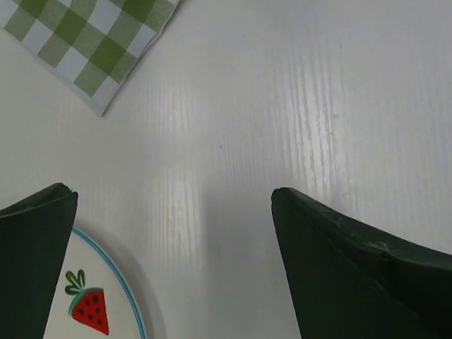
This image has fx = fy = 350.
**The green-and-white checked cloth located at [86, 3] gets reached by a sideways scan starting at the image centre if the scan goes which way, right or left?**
left

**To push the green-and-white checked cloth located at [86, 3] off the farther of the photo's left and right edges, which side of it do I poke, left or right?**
left

